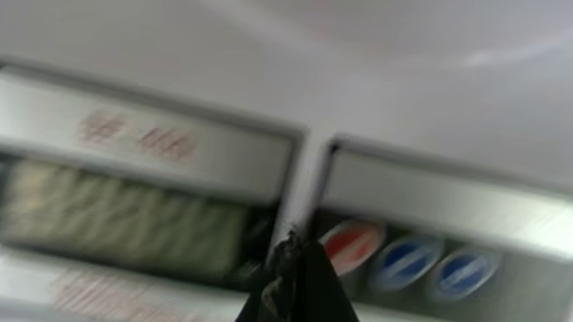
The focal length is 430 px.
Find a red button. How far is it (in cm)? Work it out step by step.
Pixel: (350, 247)
Edge pixels: (341, 223), (368, 259)
Apparent size = √((368 − 341)² + (259 − 223)²) = 45 px
True size ≈ 1.1 cm
Depth = focal length × true size ÷ apparent size = 430 × 1.1 ÷ 45 = 10.5 cm
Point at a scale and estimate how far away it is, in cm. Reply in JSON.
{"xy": [280, 46], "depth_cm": 9.1}
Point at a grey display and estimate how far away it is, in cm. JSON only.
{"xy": [123, 219], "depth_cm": 9.4}
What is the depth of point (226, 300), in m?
0.098
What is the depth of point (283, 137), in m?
0.093
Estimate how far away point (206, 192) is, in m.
0.094
